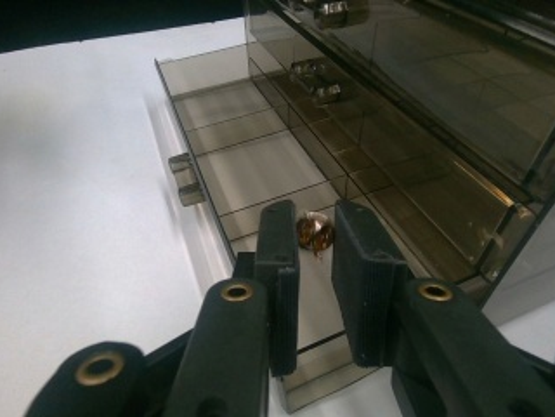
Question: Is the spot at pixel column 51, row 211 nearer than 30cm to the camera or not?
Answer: yes

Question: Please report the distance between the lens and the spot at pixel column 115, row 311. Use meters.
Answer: about 0.156m

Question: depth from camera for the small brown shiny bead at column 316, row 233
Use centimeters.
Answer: about 10.3cm

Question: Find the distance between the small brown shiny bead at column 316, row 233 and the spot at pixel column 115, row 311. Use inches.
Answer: about 4.0in

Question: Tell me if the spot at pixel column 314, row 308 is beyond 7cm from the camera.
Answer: yes

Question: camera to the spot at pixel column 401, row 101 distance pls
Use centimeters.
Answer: about 13.1cm

